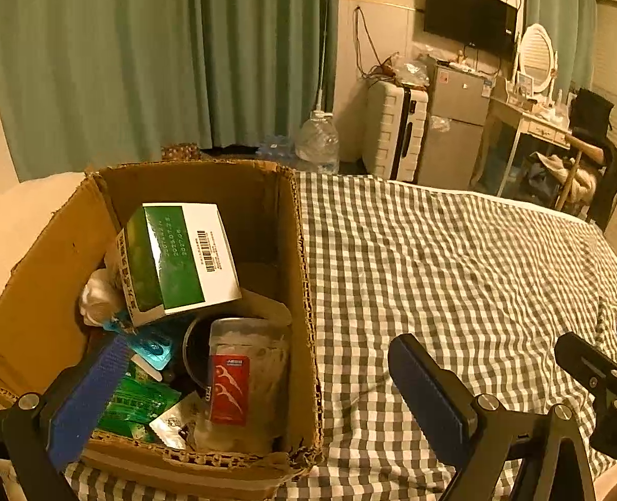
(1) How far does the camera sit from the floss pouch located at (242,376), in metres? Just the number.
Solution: 0.210
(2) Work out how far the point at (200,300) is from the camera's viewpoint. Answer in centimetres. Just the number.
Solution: 22.7
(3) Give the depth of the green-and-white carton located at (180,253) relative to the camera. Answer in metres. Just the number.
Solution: 0.227
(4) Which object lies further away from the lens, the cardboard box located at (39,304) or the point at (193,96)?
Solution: point at (193,96)
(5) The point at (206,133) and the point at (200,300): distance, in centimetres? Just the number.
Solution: 202.9
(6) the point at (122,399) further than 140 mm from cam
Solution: yes
